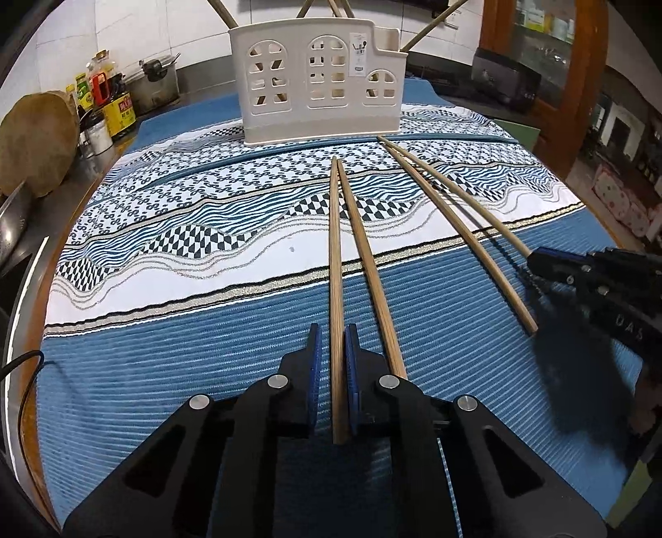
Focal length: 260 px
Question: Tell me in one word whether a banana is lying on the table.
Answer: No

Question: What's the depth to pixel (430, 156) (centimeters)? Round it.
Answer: Its depth is about 25 centimeters.

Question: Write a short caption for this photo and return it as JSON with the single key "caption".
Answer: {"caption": "Black grippers over wooden chopsticks on a blue patterned tablecloth"}

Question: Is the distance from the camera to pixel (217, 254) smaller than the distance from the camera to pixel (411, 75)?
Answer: Yes.

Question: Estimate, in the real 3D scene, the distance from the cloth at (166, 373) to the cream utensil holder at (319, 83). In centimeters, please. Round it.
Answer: roughly 28 centimeters

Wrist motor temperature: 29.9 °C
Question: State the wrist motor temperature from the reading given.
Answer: 29.9 °C

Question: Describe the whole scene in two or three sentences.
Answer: A table covered with a blue, white and black patterned cloth has several wooden chopsticks lying on it, with a cream slotted plastic holder at the far side. Black gripper jaws reach in from the bottom edge, and another black gripper is visible on the right. Behind the table are a kitchen counter with bottles and a pot, white wall tiles and a wooden cabinet.

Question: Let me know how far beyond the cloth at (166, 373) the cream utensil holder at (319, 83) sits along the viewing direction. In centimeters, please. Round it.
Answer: Something like 10 centimeters.

